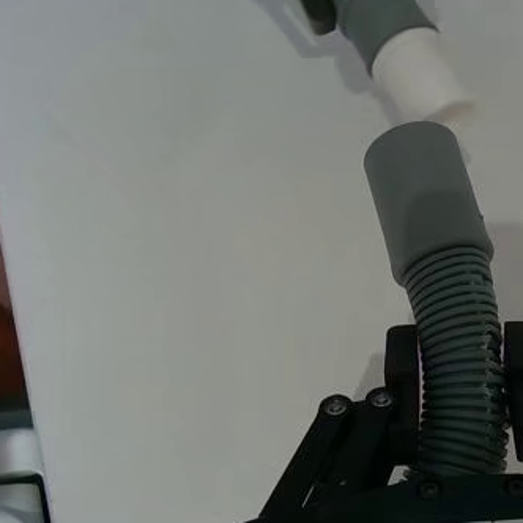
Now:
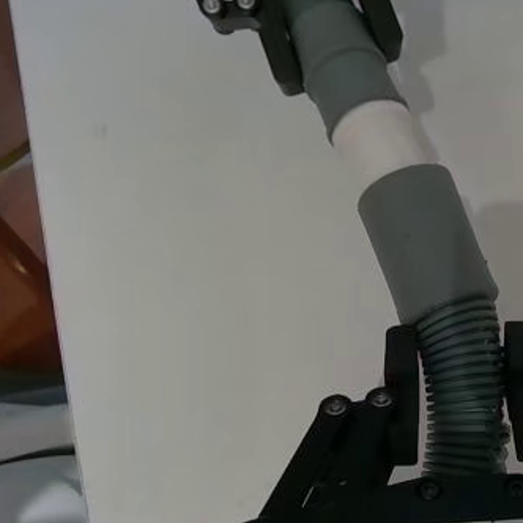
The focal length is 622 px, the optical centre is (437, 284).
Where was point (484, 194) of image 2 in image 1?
hidden
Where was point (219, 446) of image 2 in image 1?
[199, 454]
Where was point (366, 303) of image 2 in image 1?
[344, 306]
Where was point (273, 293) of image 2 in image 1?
[249, 298]
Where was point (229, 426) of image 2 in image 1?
[208, 433]
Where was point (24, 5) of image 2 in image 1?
out of view
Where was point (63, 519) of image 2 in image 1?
out of view
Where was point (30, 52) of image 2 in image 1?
out of view
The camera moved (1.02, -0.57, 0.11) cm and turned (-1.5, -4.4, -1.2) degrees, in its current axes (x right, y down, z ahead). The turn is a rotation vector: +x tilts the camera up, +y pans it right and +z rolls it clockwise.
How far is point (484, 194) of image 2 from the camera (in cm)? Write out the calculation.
In image 1: hidden, so can't triangulate
Estimated depth ≈ 29.6 cm
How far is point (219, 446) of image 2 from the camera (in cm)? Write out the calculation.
In image 1: (199, 454)
Lens distortion: small
With the camera's turn undone = (199, 454) rotated by (1.5, 4.4, 1.2) degrees = (250, 428)
Disparity in x = 250 − 219 = 31 px
Pixels from centre = 250 − 437 = -187 px
Depth = (focal length × move right − pixels from centre × move ahead) / disparity = (622 × 1.02 − (-187) × 0.11) / 31 = (634.44 − (-20.57)) / 31 = 655.01 / 31 = 21.1 cm
